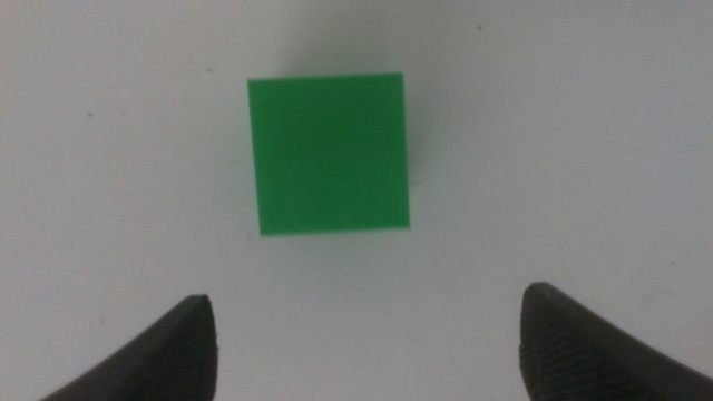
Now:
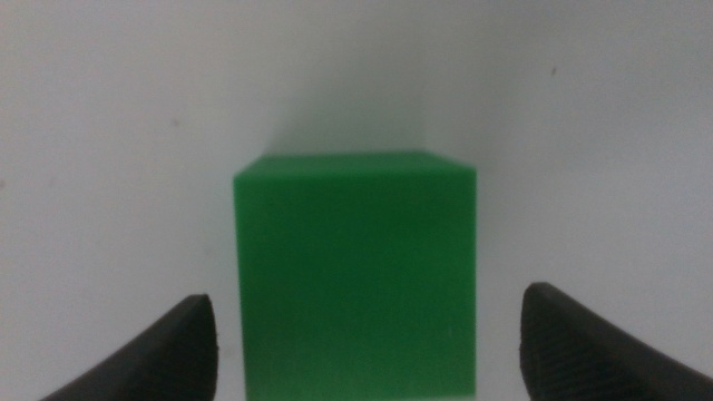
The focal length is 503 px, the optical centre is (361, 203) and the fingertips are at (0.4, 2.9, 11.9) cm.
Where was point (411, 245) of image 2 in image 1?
[362, 129]
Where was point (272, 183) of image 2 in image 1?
[273, 85]
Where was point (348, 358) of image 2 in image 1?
[322, 201]
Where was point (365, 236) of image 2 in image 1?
[331, 121]
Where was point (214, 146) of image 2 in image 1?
[236, 85]
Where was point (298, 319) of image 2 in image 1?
[288, 173]
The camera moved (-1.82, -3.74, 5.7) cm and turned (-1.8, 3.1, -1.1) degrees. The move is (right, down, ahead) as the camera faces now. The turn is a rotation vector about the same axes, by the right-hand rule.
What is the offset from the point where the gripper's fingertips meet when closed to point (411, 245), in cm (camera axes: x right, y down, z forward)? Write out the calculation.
In image 1: (362, 129)
Lens distortion: small
With the camera's turn undone = (362, 129) rotated by (1.8, -3.1, 1.1) degrees = (336, 112)
Shift in y = 112 - 245 = -133 px
Pixels from centre = 112 - 203 = -91 px
Depth = (focal length × move down - pixels from centre × move ahead) / shift = (503 × (-3.74) - (-91) × 5.7) / (-133) = (-1881.22 - (-518.7)) / (-133) = -1362.52 / (-133) = 10.2 cm
Right of the camera = (x - centre x) × depth / focal length = (411 - 361) × 10.2 / 503 = 1.0 cm
Down from the camera = (y - centre y) × depth / focal length = (245 - 203) × 10.2 / 503 = 0.9 cm
Offset = (right, down, depth) - fingertips = (1.0, 0.9, 10.2) - (0.4, 2.9, 11.9) = (0.6, -2.0, -1.7) cm
Is that point where the fingertips would close? no
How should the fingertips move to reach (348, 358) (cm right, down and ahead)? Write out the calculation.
In image 1: (322, 201)
Lens distortion: small
With the camera's turn undone = (322, 201) rotated by (1.8, -3.1, 1.1) degrees = (295, 184)
Shift in y = 184 - 358 = -174 px
Pixels from centre = 184 - 203 = -19 px
Depth = (focal length × move down - pixels from centre × move ahead) / shift = (503 × (-3.74) - (-19) × 5.7) / (-174) = (-1881.22 - (-108.3)) / (-174) = -1772.92 / (-174) = 10.2 cm
Right of the camera = (x - centre x) × depth / focal length = (348 - 361) × 10.2 / 503 = -0.3 cm
Down from the camera = (y - centre y) × depth / focal length = (358 - 203) × 10.2 / 503 = 3.1 cm
Offset = (right, down, depth) - fingertips = (-0.3, 3.1, 10.2) - (0.4, 2.9, 11.9) = (-0.7, 0.2, -1.7) cm
Is that point where the fingertips would close? yes
